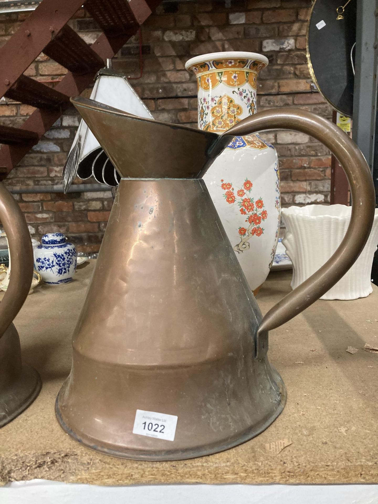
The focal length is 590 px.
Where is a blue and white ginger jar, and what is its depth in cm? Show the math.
Position in the image: (55, 259)
Endpoints: (52, 233), (59, 284)
Size in pixels = sqrt((59 - 52)^2 + (284 - 233)^2) = 51 px
Physical size ≈ 13.9 cm
Distance from the camera = focal length * physical size / size in pixels = 590 * 13.9 / 51 = 160.8 cm
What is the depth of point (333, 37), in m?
1.470
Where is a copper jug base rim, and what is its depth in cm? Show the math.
Position in the image: (176, 453)
Endpoints: (71, 437), (281, 413)
Size in pixels = sqrt((281 - 71)^2 + (437 - 413)^2) = 211 px
Physical size ≈ 29.8 cm
Distance from the camera = focal length * physical size / size in pixels = 590 * 29.8 / 211 = 83.3 cm
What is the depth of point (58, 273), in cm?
155.9
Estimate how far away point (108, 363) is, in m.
0.839
